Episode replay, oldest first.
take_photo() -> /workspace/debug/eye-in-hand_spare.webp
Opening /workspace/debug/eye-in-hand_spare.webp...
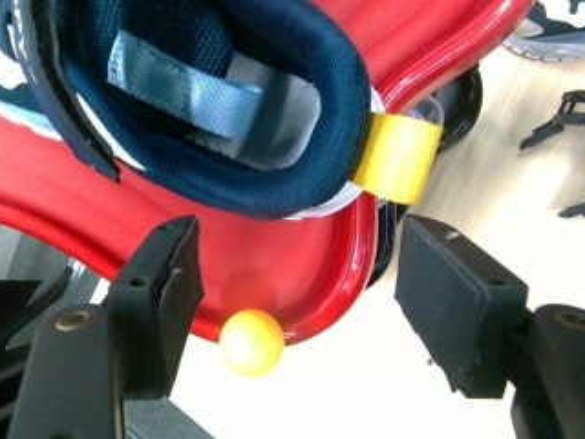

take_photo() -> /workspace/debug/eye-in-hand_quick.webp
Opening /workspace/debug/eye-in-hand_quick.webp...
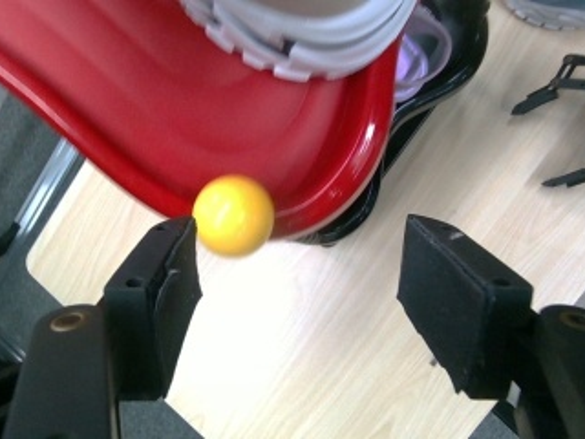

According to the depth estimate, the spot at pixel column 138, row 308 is 6.9 cm from the camera.
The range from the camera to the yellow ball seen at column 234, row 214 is 14.0 cm.
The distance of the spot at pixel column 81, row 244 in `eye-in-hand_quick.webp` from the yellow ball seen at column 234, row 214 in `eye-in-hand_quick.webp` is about 48.4 cm.
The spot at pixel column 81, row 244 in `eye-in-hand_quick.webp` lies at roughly 53.5 cm from the camera.
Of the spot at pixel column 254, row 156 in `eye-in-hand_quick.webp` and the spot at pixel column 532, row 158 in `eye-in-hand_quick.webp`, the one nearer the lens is the spot at pixel column 254, row 156 in `eye-in-hand_quick.webp`.
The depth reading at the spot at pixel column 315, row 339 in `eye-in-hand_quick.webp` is 48.0 cm.
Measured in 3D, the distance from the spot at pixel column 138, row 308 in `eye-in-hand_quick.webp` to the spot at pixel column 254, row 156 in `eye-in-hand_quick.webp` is 11.5 cm.
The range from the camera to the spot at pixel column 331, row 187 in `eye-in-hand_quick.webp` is 16.9 cm.
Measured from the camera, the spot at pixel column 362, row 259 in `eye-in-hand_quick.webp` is 47.6 cm away.
